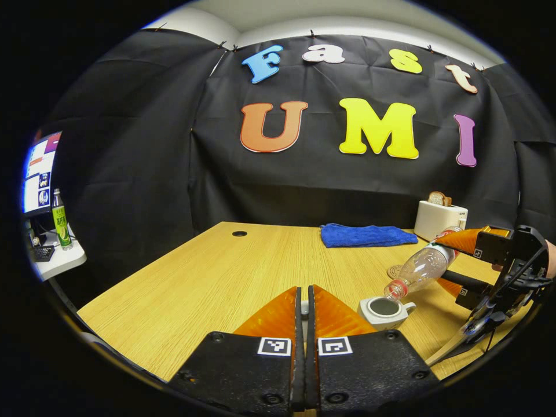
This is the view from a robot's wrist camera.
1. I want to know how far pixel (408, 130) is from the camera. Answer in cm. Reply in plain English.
Measured from the camera, pixel (408, 130) is 57.5 centimetres away.
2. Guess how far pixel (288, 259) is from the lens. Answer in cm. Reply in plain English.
Measured from the camera, pixel (288, 259) is 44.5 centimetres away.
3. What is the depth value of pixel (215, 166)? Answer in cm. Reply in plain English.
Pixel (215, 166) appears at a camera distance of 79.8 centimetres.
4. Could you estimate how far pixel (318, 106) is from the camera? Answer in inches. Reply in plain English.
The distance between the lens and pixel (318, 106) is 26.9 inches.
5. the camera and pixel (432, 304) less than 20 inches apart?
yes
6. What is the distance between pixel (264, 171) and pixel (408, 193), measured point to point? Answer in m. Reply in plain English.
Taking depth into account, pixel (264, 171) and pixel (408, 193) are 0.602 metres apart.
